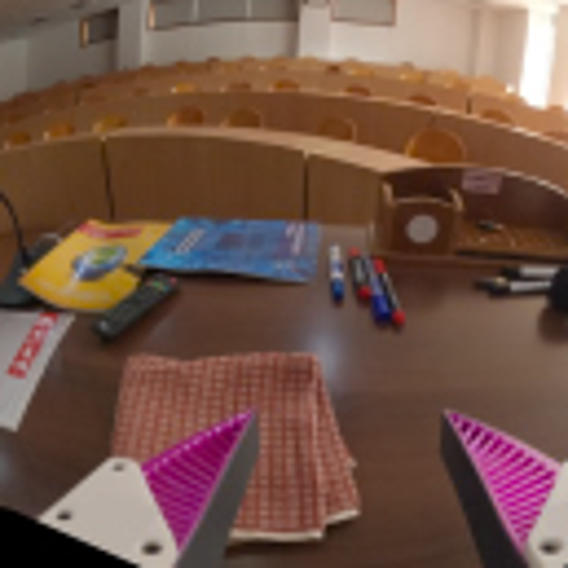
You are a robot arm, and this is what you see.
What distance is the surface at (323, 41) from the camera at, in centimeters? approx. 584.9 centimeters
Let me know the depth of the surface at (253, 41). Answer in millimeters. approx. 6036 millimeters
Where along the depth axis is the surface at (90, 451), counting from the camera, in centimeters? approx. 31.8 centimeters
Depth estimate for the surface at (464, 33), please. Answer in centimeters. approx. 548.6 centimeters
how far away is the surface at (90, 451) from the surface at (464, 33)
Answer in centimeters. approx. 787.6 centimeters
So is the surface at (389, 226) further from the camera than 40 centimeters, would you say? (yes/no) yes
